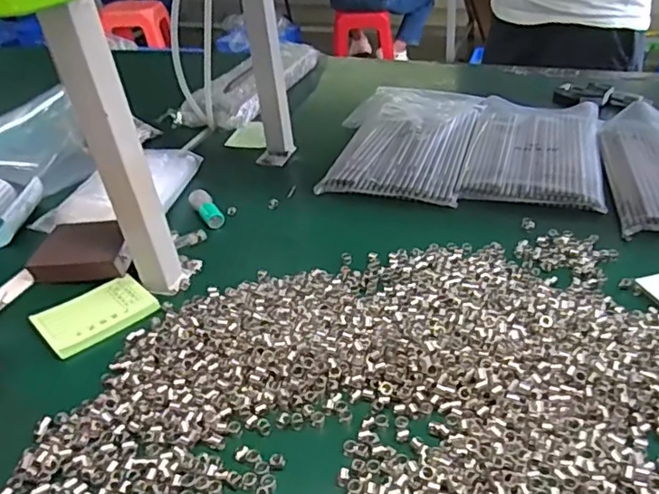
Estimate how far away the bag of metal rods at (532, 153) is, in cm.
83.4
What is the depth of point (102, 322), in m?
0.544
